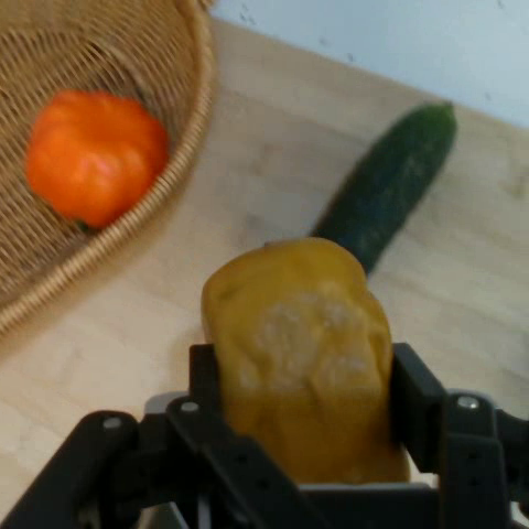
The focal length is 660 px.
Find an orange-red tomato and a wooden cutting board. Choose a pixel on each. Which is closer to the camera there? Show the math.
Orange-red tomato: at (95, 154), depth: about 34.4 cm
Wooden cutting board: at (99, 365), depth: about 39.8 cm
Compare the depths: 34.4 < 39.8
Closer to the camera: orange-red tomato
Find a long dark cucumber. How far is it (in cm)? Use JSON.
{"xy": [387, 182], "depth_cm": 36.1}
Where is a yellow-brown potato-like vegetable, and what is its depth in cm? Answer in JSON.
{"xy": [302, 358], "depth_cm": 15.9}
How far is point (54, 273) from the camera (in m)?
0.328
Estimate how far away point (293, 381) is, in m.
0.158
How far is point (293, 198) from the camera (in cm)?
41.0
